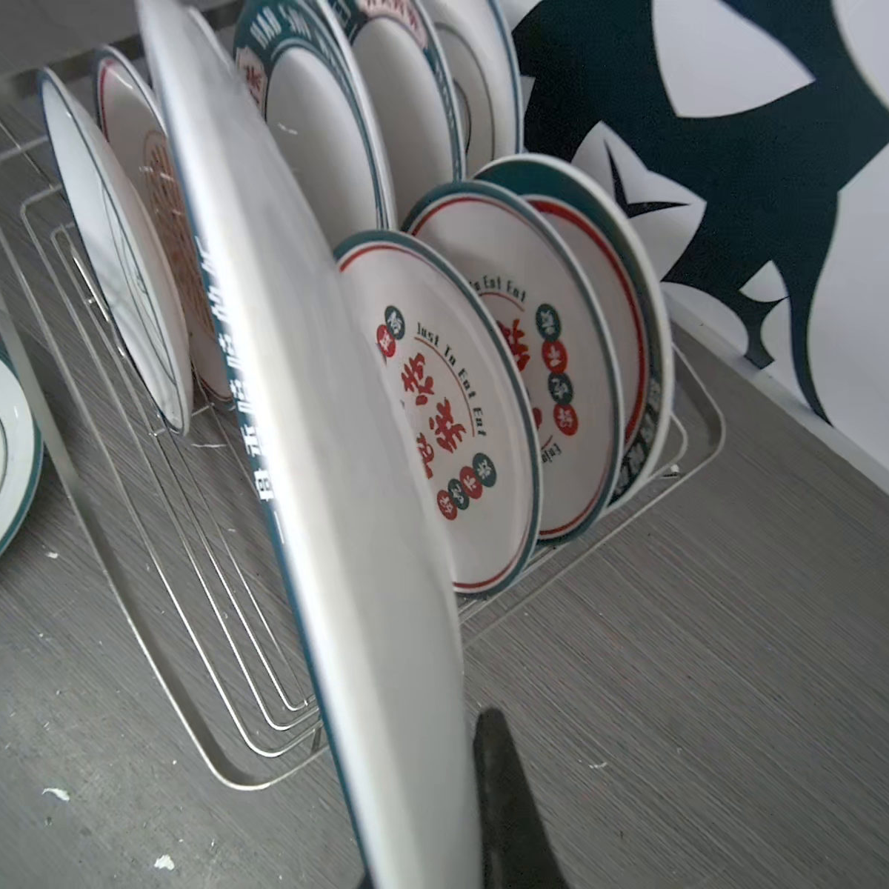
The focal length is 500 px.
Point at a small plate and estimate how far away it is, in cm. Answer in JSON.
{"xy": [427, 322], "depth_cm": 25.5}
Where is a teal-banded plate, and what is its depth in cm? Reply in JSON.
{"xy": [293, 53], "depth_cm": 27.6}
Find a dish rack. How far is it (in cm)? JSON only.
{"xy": [164, 501], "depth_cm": 34.8}
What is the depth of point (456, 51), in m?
0.297
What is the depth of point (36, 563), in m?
0.332
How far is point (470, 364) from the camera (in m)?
0.241
